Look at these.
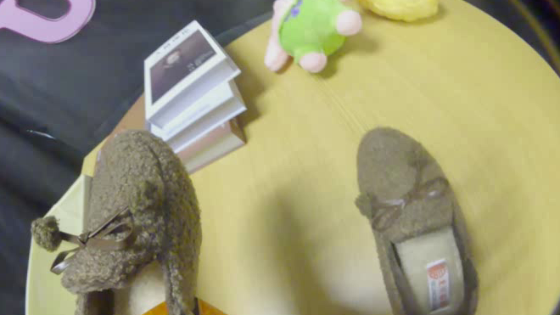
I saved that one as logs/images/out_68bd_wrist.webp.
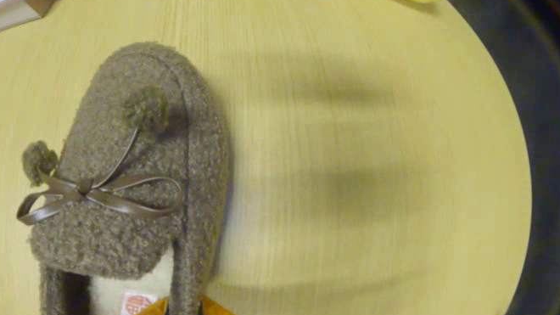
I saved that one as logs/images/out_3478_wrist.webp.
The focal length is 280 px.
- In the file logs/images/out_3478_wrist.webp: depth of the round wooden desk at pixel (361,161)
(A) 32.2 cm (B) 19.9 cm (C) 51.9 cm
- B
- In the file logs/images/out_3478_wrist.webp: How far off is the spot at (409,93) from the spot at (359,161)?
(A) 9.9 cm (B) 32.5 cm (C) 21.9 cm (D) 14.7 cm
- A
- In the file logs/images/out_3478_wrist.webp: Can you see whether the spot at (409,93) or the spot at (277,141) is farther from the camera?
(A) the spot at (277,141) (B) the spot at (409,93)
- B
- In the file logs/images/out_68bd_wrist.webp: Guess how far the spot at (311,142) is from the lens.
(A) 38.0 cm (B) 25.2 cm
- A
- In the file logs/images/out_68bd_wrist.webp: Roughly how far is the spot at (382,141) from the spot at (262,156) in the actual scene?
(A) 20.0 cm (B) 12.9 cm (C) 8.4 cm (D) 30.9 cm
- A
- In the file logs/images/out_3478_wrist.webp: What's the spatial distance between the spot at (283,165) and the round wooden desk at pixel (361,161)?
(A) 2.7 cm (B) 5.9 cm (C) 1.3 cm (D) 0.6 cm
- B
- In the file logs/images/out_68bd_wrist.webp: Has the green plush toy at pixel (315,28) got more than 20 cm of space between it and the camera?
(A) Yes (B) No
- A
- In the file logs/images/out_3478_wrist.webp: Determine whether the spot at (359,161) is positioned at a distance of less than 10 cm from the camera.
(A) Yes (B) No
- B
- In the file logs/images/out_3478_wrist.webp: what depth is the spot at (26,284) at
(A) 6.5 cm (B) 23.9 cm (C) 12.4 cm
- C
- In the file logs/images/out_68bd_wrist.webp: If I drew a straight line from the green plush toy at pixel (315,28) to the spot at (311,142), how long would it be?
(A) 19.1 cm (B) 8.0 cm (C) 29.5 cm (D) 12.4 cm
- A
